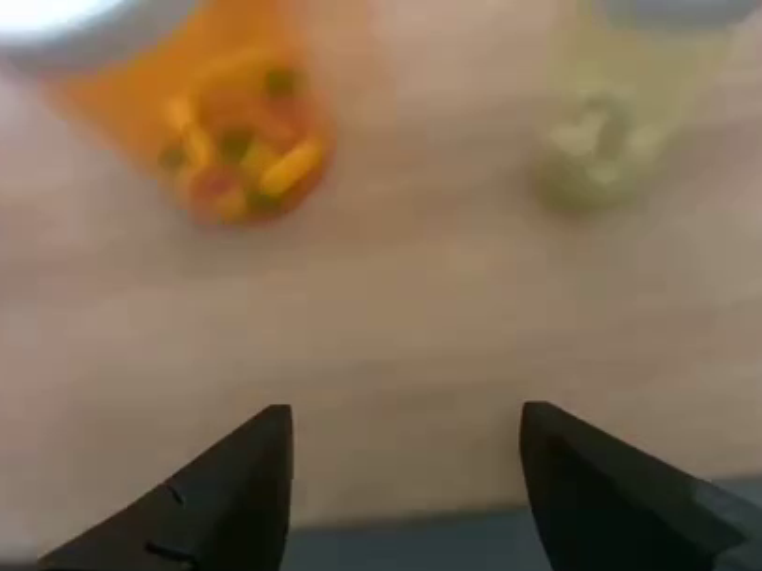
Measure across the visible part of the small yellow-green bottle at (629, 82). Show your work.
Real size: about 2.9 cm
Endpoints: (563, 42), (686, 118)
Size in the image = sqrt((686 - 563)^2 + (118 - 42)^2) = 145 px
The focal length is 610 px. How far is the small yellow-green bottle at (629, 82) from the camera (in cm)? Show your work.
Depth = focal length * real size / size in the image = 610 * 2.9 / 145 = 12.2 cm
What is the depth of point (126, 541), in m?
0.061
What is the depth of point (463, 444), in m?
0.111
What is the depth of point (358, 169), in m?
0.126
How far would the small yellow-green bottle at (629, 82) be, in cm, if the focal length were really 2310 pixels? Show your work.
Depth = focal length * real size / size in the image = 2310 * 2.9 / 145 = 46.2 cm
